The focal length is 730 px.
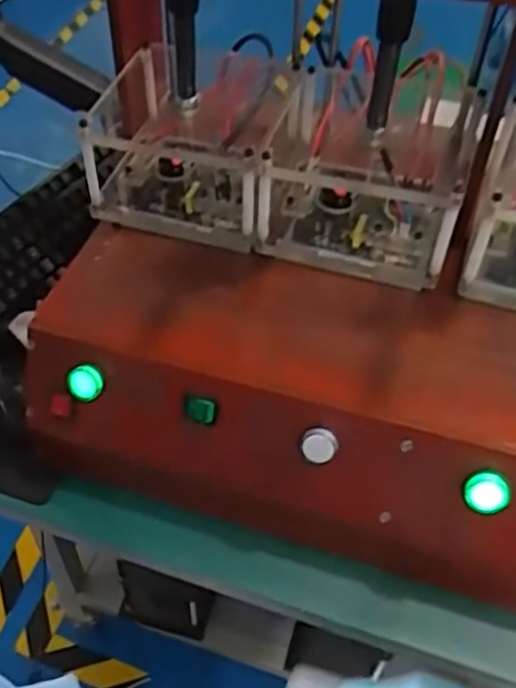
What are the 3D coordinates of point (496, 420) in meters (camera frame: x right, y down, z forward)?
(0.174, 0.058, 0.553)

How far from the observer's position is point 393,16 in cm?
49.9

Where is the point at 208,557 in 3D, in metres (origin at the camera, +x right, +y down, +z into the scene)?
(-0.045, 0.197, 0.655)

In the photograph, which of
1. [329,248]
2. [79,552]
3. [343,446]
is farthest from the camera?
[79,552]

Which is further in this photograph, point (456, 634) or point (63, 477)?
point (63, 477)

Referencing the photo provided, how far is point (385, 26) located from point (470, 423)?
0.279 meters

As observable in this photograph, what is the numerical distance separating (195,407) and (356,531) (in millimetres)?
164

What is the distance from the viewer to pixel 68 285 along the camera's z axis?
63.3 cm

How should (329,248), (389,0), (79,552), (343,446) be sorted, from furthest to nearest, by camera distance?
(79,552) > (329,248) > (343,446) > (389,0)

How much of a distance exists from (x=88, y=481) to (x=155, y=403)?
0.127 meters

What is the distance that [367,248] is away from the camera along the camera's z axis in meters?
0.625

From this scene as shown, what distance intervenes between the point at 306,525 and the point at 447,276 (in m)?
0.236

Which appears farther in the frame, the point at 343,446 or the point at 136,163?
the point at 136,163

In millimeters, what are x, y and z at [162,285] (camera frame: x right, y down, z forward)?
(-83, -49, 626)

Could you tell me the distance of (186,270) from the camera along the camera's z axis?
0.643 metres

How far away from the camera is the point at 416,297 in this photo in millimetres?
622

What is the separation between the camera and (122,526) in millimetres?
666

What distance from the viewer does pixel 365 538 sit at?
59.2 cm

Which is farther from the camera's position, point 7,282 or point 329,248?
point 7,282

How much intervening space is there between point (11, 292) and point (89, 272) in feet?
0.552

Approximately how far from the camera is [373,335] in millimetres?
594

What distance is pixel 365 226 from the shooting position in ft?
2.065

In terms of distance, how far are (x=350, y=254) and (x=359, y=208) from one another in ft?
0.128
